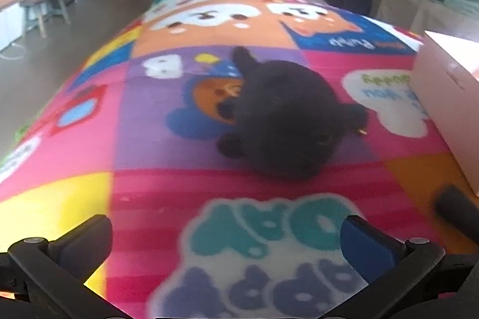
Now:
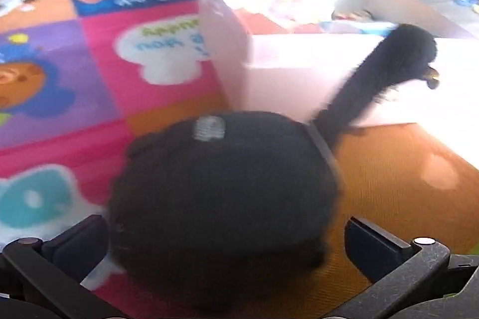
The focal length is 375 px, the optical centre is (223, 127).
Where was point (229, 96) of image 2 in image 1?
[458, 159]
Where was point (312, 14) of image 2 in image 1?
out of view
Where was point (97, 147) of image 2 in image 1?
[369, 184]
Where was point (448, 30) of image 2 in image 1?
out of view
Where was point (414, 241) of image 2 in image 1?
on the gripper
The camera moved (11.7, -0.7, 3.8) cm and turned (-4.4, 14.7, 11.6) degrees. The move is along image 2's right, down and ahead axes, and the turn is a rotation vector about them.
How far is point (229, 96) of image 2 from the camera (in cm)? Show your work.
In image 1: (458, 159)
Lens distortion: too large to triangulate
Depth ≈ 25.9 cm
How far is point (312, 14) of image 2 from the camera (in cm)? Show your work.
In image 1: out of view, so can't triangulate
Depth ≈ 35.7 cm
